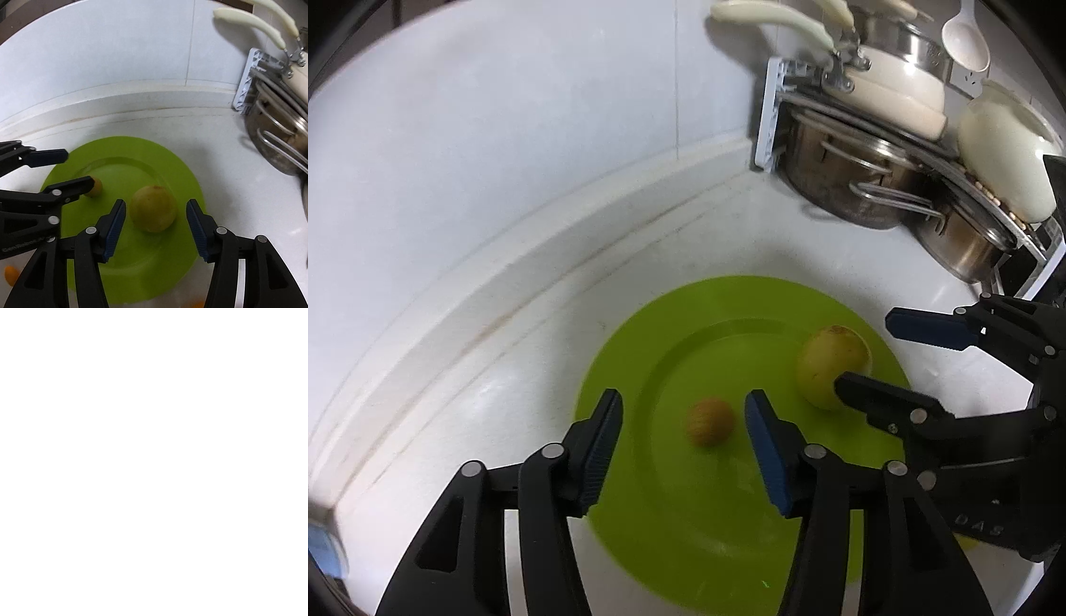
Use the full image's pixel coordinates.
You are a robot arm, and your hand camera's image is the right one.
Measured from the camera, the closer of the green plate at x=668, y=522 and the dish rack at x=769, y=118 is the green plate.
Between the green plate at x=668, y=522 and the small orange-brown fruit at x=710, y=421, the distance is 0.061 metres.
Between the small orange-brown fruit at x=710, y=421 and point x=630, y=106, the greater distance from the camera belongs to point x=630, y=106.
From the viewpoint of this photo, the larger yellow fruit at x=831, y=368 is 0.143 metres away.
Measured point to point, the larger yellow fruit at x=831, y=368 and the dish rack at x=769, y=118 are 0.309 metres apart.
